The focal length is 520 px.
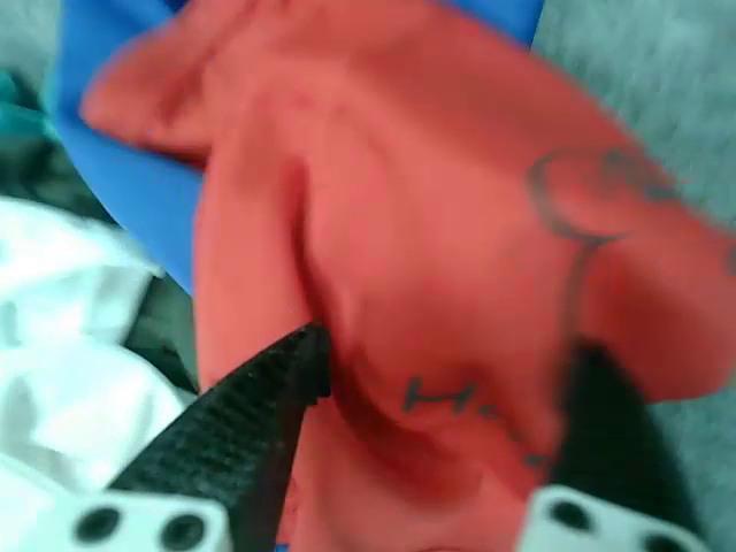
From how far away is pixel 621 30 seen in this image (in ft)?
0.658

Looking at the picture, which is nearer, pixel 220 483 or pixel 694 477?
pixel 220 483

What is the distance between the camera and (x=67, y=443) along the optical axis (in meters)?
0.231

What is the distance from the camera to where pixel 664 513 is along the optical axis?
7.6 cm

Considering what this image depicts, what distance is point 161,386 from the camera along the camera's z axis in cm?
22.3

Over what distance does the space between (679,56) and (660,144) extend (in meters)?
0.033

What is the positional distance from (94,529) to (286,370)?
0.160ft

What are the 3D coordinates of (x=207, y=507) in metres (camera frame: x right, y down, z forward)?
(-0.022, 0.034, 0.076)

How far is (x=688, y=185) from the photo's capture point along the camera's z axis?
0.658ft

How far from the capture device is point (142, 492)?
7.9 centimetres

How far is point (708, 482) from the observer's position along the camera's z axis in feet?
0.670

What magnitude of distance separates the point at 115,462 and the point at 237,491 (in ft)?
0.580

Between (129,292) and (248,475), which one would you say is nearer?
(248,475)

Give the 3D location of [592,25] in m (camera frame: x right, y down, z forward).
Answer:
(0.089, -0.094, 0.201)

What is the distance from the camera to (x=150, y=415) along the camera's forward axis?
0.225 metres

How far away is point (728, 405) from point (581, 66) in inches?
5.64
